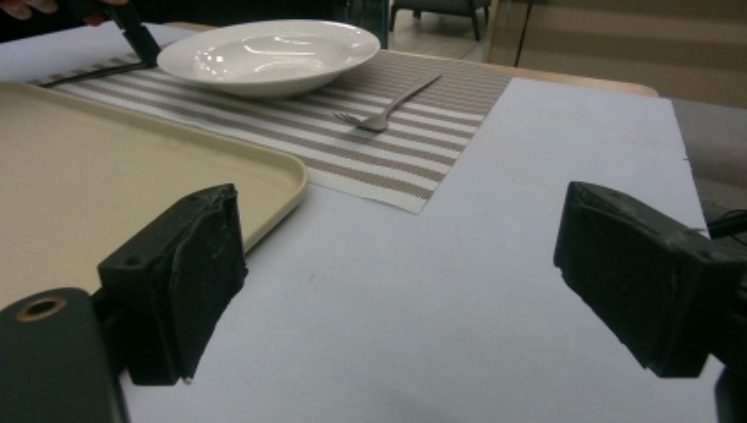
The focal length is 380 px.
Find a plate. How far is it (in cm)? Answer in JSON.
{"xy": [270, 59], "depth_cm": 43.3}
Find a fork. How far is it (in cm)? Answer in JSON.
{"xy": [374, 124], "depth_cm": 31.6}
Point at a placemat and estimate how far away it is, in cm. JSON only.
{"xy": [388, 166], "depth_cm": 26.8}
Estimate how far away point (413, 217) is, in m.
0.224
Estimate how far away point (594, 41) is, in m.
1.315
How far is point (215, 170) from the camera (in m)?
0.260
